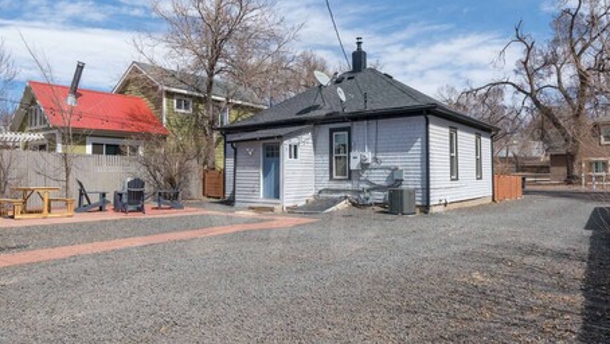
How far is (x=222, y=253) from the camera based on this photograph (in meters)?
7.43

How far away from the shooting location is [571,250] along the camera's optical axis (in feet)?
25.8

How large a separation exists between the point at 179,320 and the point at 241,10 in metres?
19.8

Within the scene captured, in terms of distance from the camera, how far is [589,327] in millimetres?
3989

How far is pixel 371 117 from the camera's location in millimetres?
15208

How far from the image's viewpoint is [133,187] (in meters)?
13.7

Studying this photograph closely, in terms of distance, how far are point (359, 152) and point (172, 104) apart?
1377 centimetres

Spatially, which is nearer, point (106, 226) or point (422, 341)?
point (422, 341)

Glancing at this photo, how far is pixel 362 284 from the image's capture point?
5.42 m

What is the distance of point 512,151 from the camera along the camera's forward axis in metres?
75.8

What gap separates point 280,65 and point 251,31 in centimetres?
234

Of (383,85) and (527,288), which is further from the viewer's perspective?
(383,85)

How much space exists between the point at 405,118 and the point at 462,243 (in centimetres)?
692

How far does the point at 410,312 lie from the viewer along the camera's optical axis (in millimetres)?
4338

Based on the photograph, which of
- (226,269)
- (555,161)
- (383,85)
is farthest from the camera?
(555,161)

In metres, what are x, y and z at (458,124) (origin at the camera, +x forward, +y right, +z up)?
(16.73, 5.47, 1.70)

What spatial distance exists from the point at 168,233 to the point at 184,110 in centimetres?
1699

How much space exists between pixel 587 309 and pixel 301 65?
31.4 metres

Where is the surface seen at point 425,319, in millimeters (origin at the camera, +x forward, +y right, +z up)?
(4143, 1072, -1319)

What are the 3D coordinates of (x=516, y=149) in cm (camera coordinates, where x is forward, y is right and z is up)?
(7713, 3456, 359)

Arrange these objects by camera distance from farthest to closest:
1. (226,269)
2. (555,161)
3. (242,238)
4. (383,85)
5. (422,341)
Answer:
(555,161), (383,85), (242,238), (226,269), (422,341)

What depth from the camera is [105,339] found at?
11.8 feet

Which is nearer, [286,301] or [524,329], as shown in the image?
[524,329]
